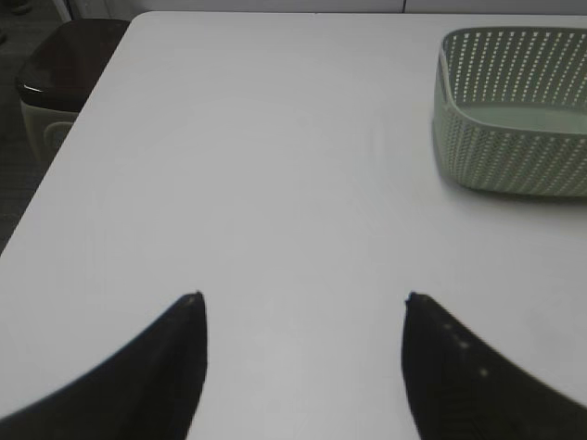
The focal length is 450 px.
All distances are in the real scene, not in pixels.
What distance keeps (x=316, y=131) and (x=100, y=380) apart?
1.455ft

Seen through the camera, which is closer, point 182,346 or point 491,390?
point 491,390

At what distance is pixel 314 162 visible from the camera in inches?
18.51

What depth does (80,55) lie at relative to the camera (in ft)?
2.896

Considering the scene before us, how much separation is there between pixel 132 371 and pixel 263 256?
1.044 feet

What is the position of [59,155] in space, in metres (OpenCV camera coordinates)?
(-0.244, -0.068, 0.480)

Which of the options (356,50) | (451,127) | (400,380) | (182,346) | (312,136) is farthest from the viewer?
(356,50)

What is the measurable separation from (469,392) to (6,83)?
197.8cm

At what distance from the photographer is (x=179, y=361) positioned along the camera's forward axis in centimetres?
9.8

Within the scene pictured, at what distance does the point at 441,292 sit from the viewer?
1.234 ft

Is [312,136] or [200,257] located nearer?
[200,257]

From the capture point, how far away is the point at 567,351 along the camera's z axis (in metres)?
0.343

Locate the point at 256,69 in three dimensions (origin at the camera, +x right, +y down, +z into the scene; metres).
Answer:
(-0.047, -0.190, 0.573)

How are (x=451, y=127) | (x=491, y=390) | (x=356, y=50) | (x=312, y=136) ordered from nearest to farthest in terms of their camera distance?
(x=491, y=390) < (x=451, y=127) < (x=312, y=136) < (x=356, y=50)

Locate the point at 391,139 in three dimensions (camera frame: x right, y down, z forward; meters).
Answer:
(0.107, -0.087, 0.491)

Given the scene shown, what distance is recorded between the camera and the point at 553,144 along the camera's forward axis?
361mm

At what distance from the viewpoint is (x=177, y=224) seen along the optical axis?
422mm

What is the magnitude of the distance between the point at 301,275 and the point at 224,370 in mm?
98

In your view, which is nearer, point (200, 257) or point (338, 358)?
point (338, 358)

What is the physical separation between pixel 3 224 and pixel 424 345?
4.612 ft

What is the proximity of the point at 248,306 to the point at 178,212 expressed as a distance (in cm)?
12.2

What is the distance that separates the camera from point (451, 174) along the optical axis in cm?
43.6

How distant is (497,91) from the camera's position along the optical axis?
1.638 feet
